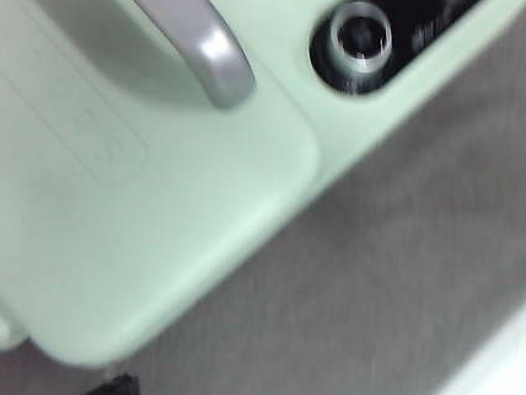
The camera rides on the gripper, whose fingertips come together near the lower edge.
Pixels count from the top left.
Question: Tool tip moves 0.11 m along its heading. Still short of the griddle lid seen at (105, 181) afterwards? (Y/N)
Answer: Y.

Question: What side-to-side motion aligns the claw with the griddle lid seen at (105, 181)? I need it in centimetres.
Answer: 11.1 cm left, more or less.

